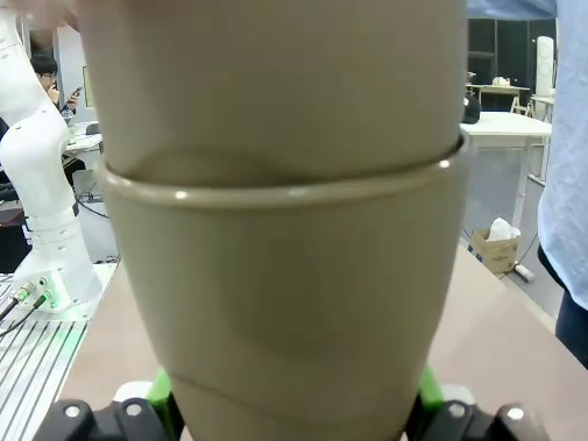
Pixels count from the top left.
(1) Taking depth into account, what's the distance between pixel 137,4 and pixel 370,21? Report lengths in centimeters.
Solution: 3.0 centimeters
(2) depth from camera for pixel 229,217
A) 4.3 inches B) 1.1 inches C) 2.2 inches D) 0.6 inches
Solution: C
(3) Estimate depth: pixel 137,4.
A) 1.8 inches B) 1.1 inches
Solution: A
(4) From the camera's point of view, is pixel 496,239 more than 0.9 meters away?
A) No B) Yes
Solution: B
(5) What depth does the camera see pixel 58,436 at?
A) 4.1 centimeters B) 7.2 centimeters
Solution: B
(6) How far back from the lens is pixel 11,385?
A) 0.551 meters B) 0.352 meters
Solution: A
